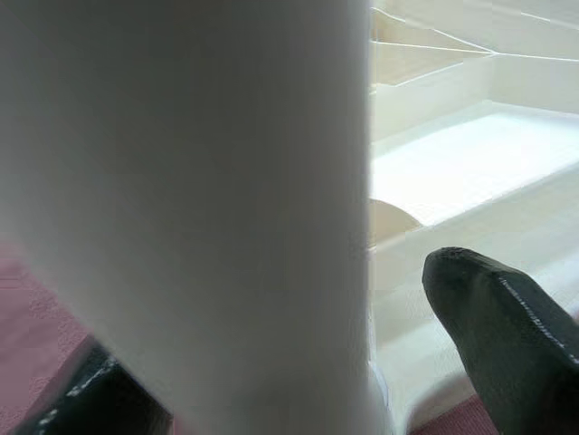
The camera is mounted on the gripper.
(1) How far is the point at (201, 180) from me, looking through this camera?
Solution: Roughly 6.4 cm.
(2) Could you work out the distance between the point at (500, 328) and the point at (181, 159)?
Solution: Roughly 6.6 cm.
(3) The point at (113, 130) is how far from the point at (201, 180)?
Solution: Roughly 1.6 cm.
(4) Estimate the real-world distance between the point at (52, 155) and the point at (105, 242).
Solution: Roughly 1.7 cm.
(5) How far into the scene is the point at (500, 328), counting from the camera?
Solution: Roughly 6.9 cm.
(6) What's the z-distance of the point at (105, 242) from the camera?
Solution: Roughly 6.7 cm.
